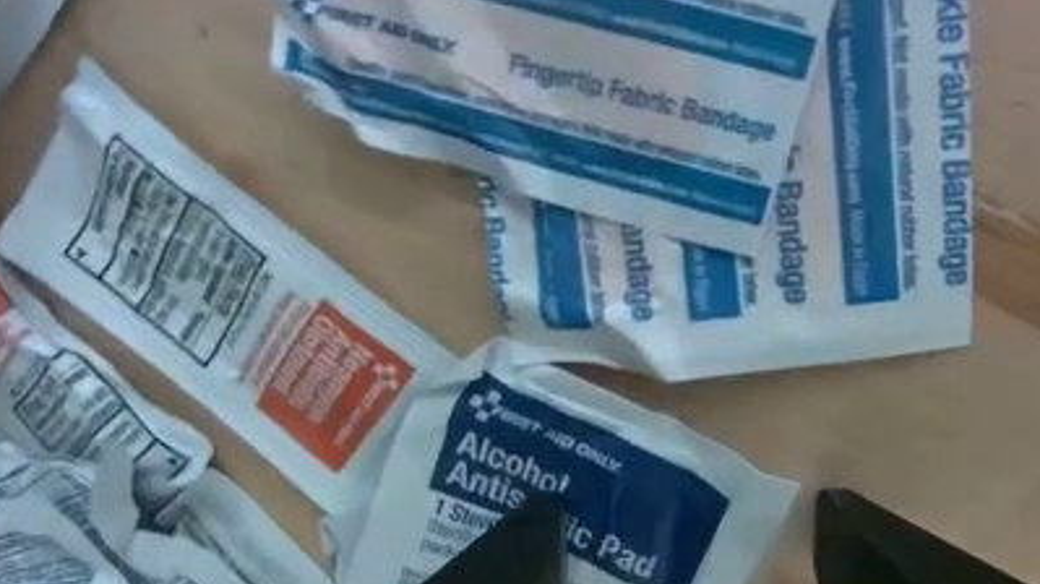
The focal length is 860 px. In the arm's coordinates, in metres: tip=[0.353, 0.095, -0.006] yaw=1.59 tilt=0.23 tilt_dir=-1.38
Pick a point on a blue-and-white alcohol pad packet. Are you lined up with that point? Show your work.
Blue-and-white alcohol pad packet: pixel (611, 491)
Spot straight below the gripper: (721, 525)
Offset right in the picture ≈ -0.015 m
Offset up in the picture ≈ 0.004 m
Picture right, in the arm's axes = (cos(yaw), sin(yaw)) = (cos(1.59), sin(1.59)) = (-0.019, 1.000)
Picture up, in the arm's axes = (-sin(yaw), cos(yaw)) = (-1.000, -0.019)
Move = offset right × picture right + offset up × picture up = -0.015 × (-0.019, 1.000) + 0.004 × (-1.000, -0.019) = (-0.004, -0.015) m
Target = tip + move = (0.353, 0.095) + (-0.004, -0.015) = (0.349, 0.080) m
Distance to move = √((-0.004)² + (-0.015)²) = 0.016 m
Lined up (within 0.02 m)? 0.016 < 0.02, so yes
